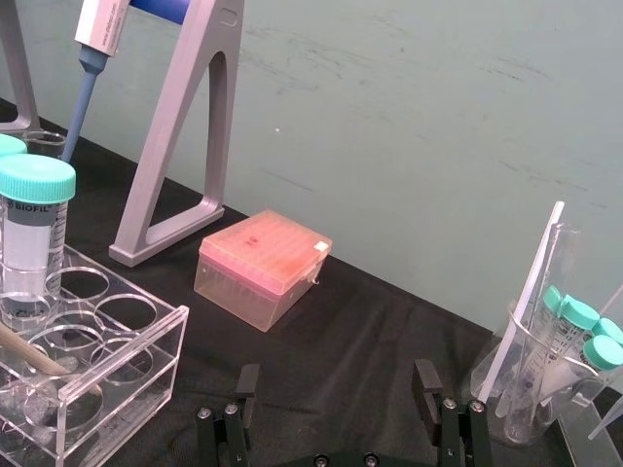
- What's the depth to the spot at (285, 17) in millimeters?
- 676 mm.
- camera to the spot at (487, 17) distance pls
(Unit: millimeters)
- 582 mm.
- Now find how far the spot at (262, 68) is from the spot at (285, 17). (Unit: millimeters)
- 96 mm.
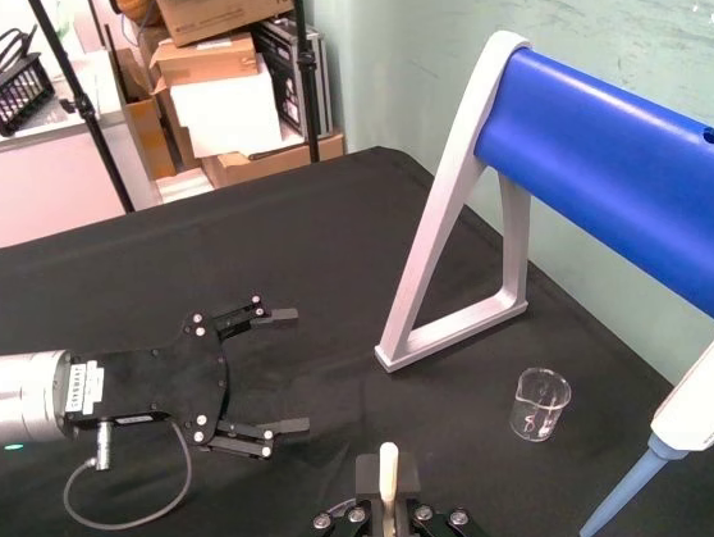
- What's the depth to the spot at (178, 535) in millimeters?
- 356 mm.
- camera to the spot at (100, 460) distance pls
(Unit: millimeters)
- 297 mm.
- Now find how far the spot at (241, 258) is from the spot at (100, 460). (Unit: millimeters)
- 313 mm.
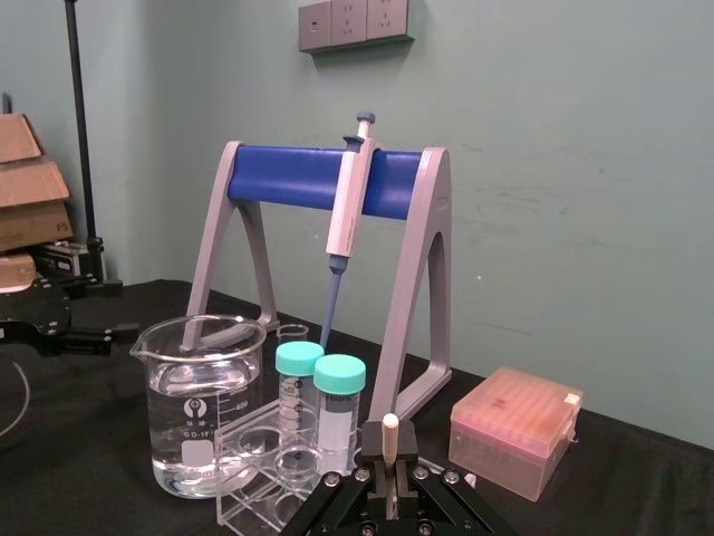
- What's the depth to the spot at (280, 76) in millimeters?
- 1013 mm.
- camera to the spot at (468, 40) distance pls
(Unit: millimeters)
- 761 mm.
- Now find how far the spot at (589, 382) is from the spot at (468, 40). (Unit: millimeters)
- 627 mm.
